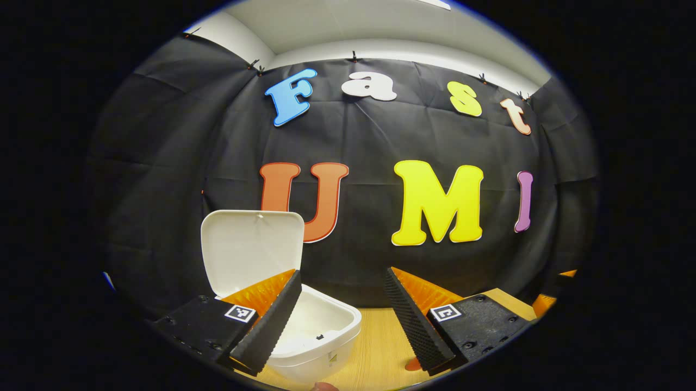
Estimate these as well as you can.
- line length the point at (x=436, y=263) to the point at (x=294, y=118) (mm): 780
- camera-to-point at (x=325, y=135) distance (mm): 565
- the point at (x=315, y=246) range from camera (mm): 535
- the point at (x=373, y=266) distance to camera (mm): 513
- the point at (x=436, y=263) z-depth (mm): 489
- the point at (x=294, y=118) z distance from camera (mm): 579
